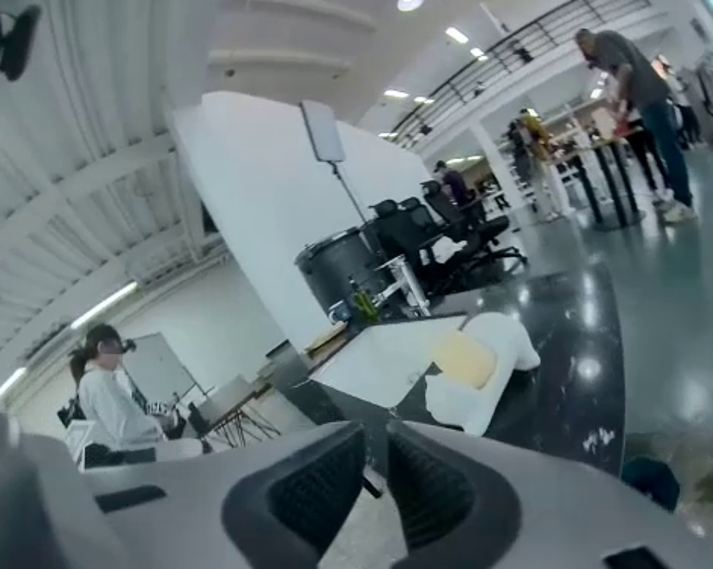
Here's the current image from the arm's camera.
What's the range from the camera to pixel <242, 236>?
Close to 138.6 cm.
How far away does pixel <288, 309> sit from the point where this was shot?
Roughly 143.1 cm from the viewpoint.
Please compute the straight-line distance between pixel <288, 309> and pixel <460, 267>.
The distance is about 139.7 cm.
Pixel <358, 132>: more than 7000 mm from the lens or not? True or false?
False
